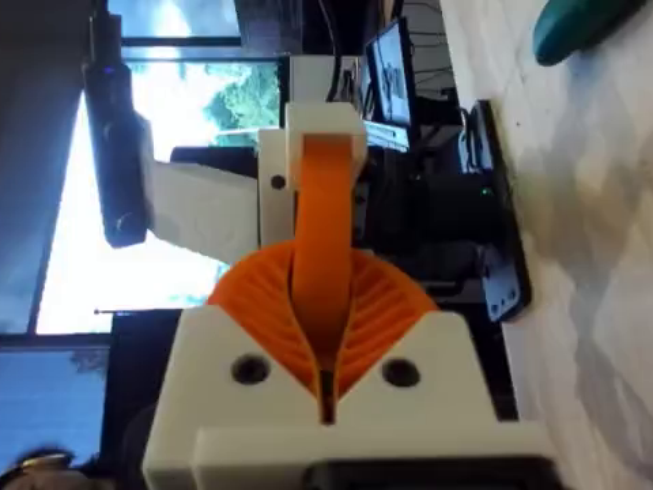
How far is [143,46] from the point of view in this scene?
3.051 metres

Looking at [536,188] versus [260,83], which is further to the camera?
[260,83]

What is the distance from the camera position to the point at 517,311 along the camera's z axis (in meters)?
0.409

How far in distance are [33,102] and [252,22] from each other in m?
1.441

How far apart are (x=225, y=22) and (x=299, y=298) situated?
10.686 ft

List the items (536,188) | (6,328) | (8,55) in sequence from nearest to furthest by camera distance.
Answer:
(536,188), (6,328), (8,55)

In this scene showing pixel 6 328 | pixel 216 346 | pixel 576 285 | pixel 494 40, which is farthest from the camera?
pixel 6 328

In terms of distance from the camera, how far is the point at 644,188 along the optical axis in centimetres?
26.2

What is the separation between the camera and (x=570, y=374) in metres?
0.339

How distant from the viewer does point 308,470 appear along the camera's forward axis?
3.26 inches

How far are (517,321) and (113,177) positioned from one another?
1.101 ft

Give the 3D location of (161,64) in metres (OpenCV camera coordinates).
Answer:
(-1.046, -1.141, 3.098)

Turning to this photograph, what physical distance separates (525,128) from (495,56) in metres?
0.098

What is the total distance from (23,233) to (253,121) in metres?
1.384

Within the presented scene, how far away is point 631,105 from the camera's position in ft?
0.885

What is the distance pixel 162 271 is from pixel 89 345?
44.8 cm

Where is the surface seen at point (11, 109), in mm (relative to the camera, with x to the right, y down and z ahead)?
(-1649, -710, 2542)

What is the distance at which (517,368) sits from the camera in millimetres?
423

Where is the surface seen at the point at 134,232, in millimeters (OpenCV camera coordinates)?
(-137, -9, 350)

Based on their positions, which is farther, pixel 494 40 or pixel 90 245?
pixel 90 245

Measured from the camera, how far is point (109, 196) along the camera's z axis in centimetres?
33.9

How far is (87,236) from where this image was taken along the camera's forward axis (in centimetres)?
235.6

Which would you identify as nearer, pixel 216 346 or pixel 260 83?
pixel 216 346
